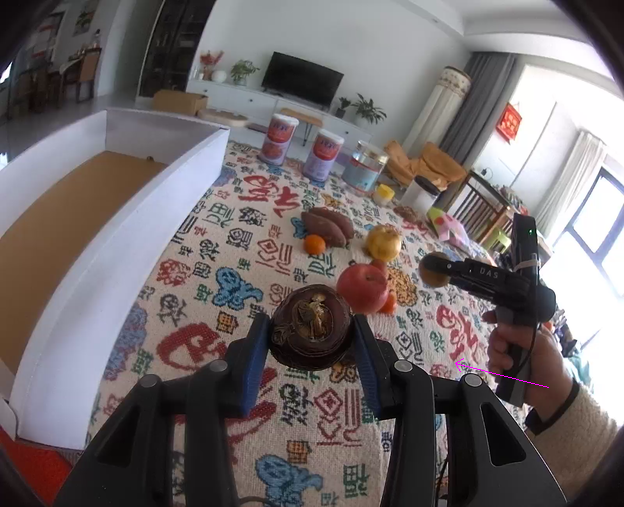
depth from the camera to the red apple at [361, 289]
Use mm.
276

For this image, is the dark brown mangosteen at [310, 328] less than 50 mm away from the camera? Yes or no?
no

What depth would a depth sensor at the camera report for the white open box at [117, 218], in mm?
145

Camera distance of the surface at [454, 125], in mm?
2117

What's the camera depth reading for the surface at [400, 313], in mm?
343

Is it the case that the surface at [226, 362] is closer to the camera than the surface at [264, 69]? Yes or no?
yes

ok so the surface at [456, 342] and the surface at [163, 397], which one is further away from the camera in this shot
surface at [456, 342]

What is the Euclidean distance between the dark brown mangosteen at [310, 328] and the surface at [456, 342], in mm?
365

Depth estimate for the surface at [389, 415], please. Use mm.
62

